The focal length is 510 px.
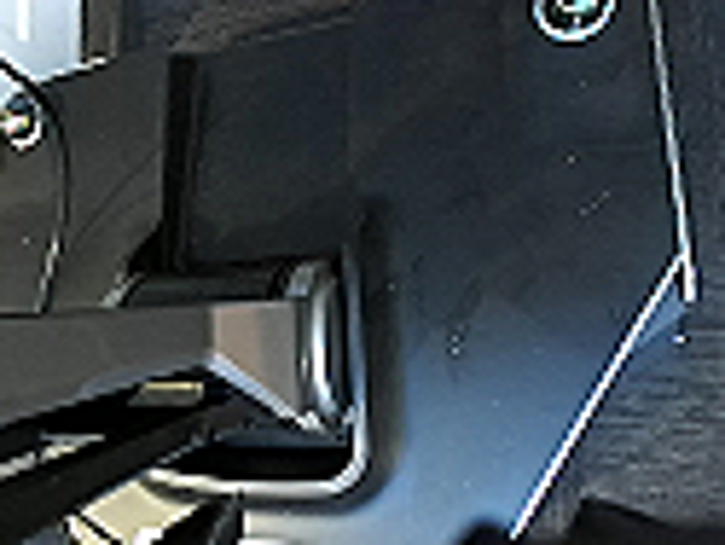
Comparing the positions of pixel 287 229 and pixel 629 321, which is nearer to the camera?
pixel 629 321

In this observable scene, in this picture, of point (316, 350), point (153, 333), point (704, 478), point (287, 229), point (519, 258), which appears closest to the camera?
point (153, 333)

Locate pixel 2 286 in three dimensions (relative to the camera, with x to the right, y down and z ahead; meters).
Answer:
(-0.382, 0.015, 0.508)

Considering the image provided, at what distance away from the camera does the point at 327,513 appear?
38.9 centimetres

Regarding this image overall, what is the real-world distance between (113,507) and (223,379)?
266 millimetres

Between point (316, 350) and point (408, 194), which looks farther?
point (408, 194)

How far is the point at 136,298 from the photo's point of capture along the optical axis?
367 mm

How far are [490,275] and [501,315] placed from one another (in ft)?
0.10

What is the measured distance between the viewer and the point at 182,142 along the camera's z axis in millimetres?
504

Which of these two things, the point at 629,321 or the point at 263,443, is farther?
the point at 263,443

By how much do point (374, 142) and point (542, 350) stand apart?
8.32 inches

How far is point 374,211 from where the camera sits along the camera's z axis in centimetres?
41.8

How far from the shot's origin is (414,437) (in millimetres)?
385

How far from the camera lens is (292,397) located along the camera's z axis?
0.31 m

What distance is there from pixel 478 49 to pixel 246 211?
0.802 ft

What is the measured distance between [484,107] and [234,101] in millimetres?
254

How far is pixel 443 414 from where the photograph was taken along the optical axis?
382 mm

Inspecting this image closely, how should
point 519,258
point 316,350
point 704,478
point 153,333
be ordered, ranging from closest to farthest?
point 153,333 < point 316,350 < point 519,258 < point 704,478

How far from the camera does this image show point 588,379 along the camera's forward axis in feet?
1.20

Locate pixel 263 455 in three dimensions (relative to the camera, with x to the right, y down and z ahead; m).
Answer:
(-0.087, 0.161, 0.439)

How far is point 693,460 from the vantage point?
614mm

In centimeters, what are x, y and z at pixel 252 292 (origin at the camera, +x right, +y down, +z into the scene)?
(-7.6, 1.4, 34.3)
